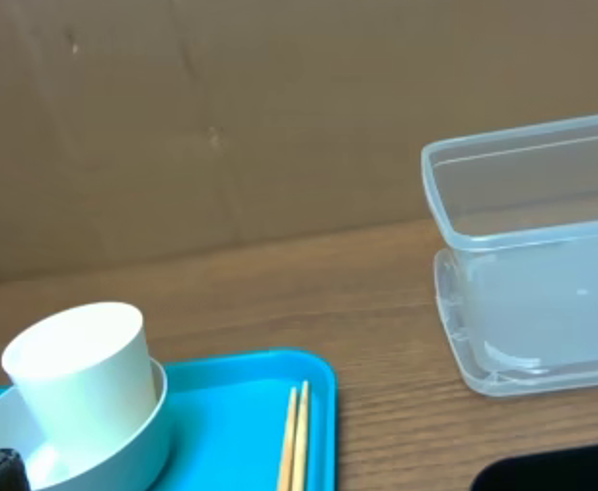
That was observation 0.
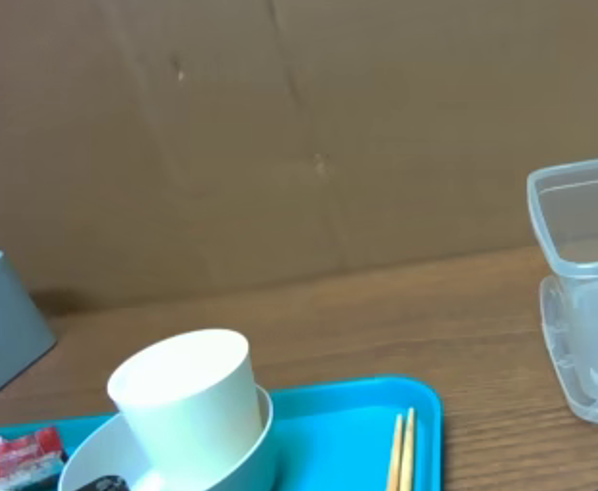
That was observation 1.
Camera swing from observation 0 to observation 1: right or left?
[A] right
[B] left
B
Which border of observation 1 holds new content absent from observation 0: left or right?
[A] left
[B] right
A
